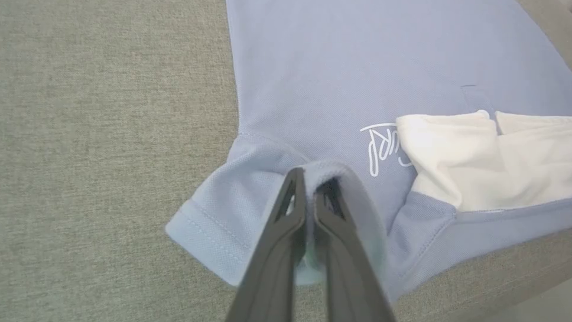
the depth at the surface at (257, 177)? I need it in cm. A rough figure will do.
17 cm
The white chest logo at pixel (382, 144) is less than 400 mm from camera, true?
yep
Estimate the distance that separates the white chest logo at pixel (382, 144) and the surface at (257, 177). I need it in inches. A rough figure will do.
4 in
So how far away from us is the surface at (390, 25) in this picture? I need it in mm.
265 mm
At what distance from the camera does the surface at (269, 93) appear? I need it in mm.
206 mm
